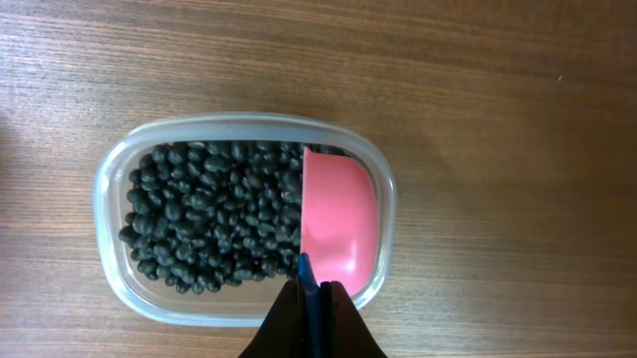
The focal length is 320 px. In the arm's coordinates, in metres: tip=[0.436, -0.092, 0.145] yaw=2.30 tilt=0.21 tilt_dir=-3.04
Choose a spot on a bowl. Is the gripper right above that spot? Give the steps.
Bowl: at (235, 307)
Going straight down, the gripper lands at: (314, 296)
Offset right in the picture: about -0.037 m
Offset up in the picture: about -0.068 m
Picture right, in the arm's axes = (cos(yaw), sin(yaw)) = (cos(2.30), sin(2.30)) = (-0.666, 0.746)
Picture up, in the arm's axes = (-sin(yaw), cos(yaw)) = (-0.746, -0.666)
Move = offset right * picture right + offset up * picture up = -0.037 * (-0.666, 0.746) + (-0.068) * (-0.746, -0.666) = (0.075, 0.018) m
New position = tip + move = (0.436, -0.092) + (0.075, 0.018) = (0.511, -0.074) m
Length of the move = sqrt(0.075^2 + 0.018^2) = 0.077 m
Lined up (within 0.02 m)? 0.077 >= 0.02, so no
